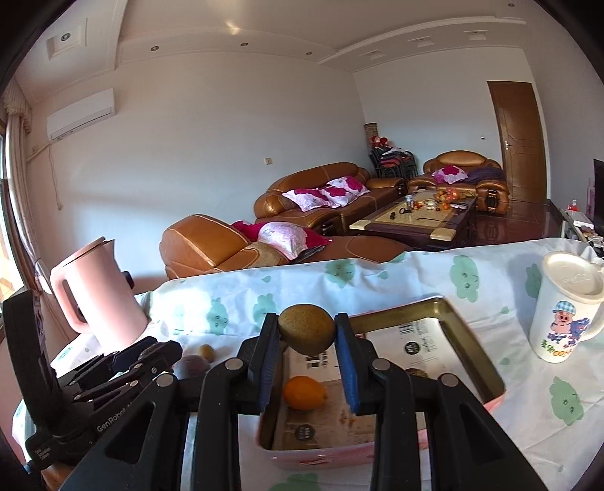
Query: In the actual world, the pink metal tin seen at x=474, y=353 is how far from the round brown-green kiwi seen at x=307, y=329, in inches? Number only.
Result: 7.3
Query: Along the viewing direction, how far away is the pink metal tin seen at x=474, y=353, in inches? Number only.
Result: 6.6
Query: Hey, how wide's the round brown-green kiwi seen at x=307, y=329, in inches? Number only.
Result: 1.1
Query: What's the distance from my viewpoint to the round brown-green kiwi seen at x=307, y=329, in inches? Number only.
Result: 4.2
